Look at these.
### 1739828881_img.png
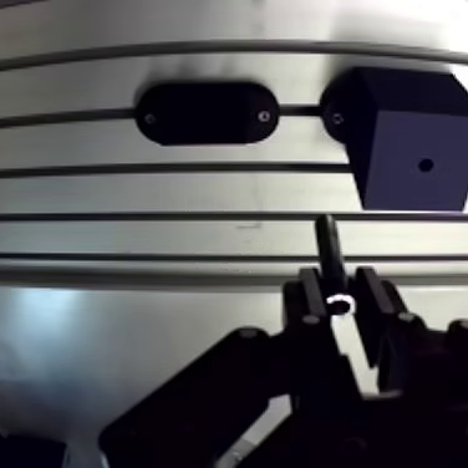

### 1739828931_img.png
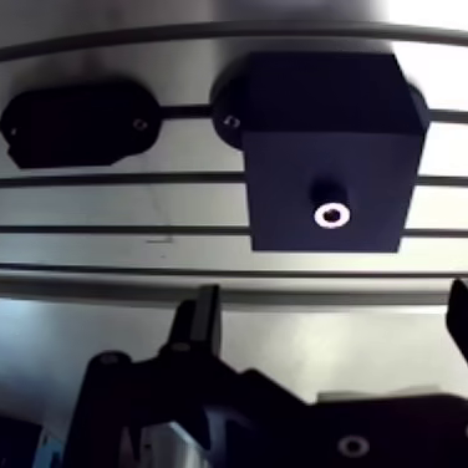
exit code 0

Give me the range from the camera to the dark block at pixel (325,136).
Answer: approximately 7.3 inches
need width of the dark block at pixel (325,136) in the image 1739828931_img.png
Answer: approximately 2.9 inches
